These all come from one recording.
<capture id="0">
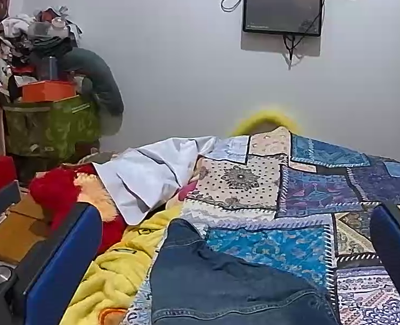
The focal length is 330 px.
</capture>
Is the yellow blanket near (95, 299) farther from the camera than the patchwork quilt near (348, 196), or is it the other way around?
patchwork quilt
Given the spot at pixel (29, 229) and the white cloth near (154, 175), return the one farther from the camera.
white cloth near (154, 175)
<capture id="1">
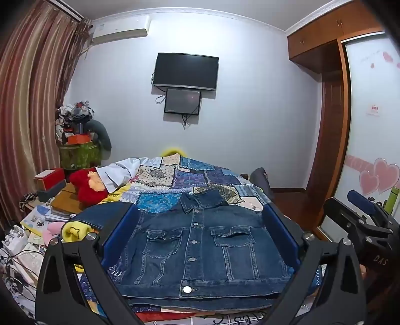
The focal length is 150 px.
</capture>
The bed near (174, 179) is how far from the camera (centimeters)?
95.0
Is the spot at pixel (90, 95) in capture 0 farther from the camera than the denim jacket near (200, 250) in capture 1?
Yes
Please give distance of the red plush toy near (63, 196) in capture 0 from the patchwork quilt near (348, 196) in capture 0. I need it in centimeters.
68.4
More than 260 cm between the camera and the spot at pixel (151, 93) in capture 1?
No
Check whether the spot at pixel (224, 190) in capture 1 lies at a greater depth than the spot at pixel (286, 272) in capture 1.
Yes
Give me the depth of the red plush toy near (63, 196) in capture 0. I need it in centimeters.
72.6
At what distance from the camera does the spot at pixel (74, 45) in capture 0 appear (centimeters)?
170.9
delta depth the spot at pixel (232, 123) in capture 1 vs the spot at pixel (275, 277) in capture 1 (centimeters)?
162.4
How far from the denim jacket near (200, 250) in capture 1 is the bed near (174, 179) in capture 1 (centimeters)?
61.8
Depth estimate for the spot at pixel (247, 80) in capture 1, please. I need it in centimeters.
172.1
